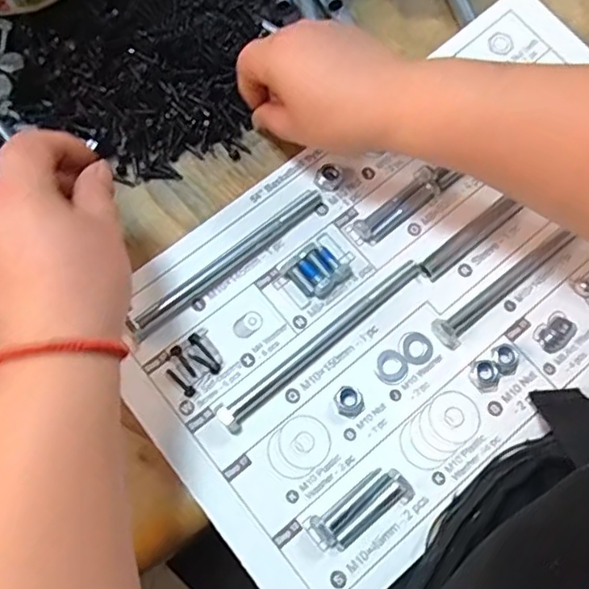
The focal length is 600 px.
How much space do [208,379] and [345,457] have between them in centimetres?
9.4

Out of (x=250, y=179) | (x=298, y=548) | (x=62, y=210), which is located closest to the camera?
(x=62, y=210)

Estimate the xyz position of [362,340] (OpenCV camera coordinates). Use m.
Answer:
(0.043, 0.029, 0.373)

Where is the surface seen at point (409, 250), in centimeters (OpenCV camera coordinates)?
(7.5, -2.9, 39.1)

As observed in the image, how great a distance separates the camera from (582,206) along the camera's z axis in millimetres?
310

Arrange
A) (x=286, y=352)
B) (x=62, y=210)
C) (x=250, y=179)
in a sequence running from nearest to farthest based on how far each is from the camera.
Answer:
(x=62, y=210), (x=286, y=352), (x=250, y=179)

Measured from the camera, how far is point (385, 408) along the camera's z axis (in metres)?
0.36

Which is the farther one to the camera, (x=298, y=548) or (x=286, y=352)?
(x=286, y=352)

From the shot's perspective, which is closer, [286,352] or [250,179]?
[286,352]

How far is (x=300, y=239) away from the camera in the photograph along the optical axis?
392mm

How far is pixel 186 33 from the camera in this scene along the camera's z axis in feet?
1.28

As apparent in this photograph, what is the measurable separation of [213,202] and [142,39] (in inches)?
4.40

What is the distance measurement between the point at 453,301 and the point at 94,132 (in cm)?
25.8

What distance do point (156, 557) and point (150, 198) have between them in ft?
0.74

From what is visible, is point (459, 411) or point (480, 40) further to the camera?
point (480, 40)

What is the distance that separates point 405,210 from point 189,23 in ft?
0.62

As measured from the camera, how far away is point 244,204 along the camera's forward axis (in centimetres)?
39.9

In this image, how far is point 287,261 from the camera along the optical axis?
0.38 meters

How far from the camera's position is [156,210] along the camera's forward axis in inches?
15.83

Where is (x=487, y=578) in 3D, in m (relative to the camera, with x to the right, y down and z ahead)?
(0.074, 0.109, 0.229)

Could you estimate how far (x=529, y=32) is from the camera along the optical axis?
0.42m

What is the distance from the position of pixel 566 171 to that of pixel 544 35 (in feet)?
0.59

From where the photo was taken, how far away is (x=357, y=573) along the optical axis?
0.33 meters
